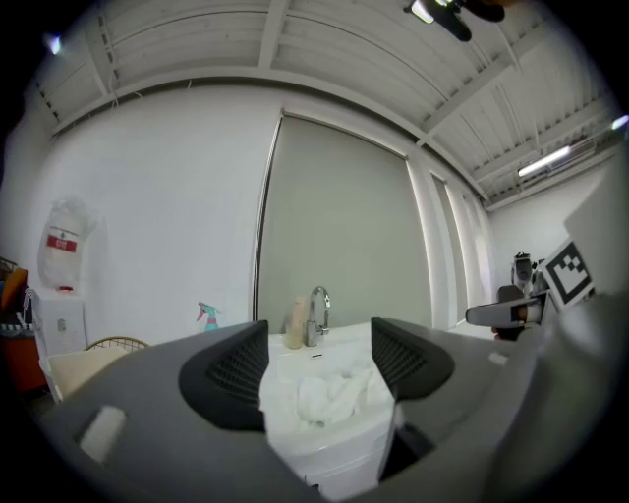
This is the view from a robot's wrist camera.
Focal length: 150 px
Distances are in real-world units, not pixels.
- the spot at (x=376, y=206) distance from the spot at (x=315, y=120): 39.2 in
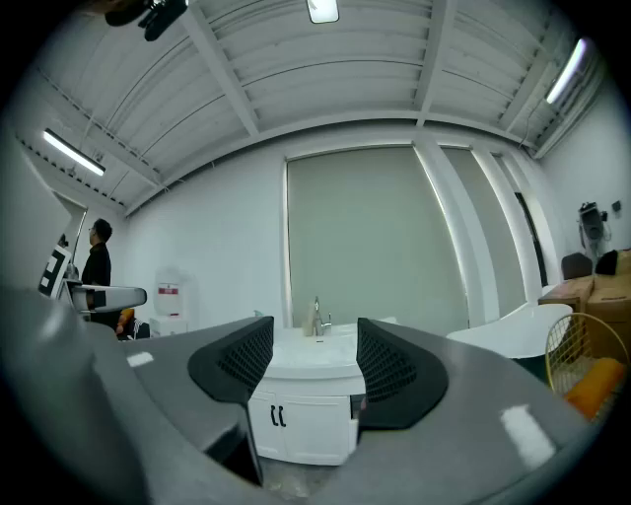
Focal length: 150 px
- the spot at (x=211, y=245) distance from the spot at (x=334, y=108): 73.2 in
